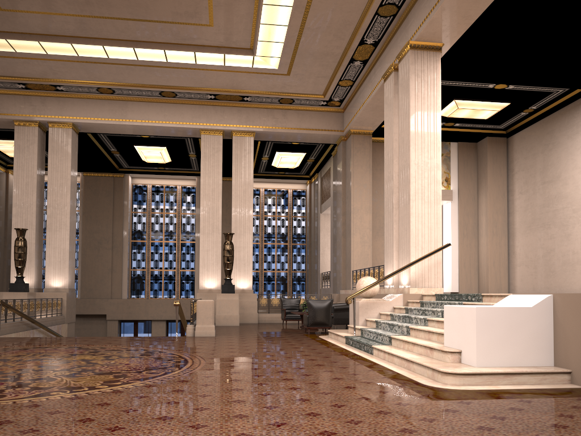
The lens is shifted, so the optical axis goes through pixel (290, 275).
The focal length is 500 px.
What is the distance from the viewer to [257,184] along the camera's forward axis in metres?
24.0

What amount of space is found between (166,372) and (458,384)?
336cm

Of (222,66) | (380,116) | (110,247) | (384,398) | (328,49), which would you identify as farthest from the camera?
(110,247)

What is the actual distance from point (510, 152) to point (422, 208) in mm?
8409

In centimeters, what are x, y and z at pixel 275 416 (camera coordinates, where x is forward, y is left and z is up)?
(385, 12, -108)

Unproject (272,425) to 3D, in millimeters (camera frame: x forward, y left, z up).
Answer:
(3578, 132, -1074)

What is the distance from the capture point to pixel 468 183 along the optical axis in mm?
17630

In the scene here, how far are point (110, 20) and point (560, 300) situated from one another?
1157 centimetres

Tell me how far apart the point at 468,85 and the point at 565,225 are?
485 cm

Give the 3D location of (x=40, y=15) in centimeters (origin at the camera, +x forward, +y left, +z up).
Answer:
(1173, 588, 609)

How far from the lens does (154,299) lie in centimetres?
2228

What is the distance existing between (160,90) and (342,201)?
6.82 m

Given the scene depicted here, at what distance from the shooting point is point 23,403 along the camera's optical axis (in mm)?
4249

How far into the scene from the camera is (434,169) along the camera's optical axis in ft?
35.0

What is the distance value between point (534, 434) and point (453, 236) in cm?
1492

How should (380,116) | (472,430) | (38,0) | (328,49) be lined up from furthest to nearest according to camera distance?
(380,116)
(328,49)
(38,0)
(472,430)

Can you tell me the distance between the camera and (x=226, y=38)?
1271cm

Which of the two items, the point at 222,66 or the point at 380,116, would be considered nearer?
the point at 222,66

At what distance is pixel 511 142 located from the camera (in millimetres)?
16967

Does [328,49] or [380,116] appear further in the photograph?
[380,116]

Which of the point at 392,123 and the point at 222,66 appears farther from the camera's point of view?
the point at 222,66

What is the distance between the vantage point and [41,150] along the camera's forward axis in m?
16.1

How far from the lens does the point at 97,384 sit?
5.22m
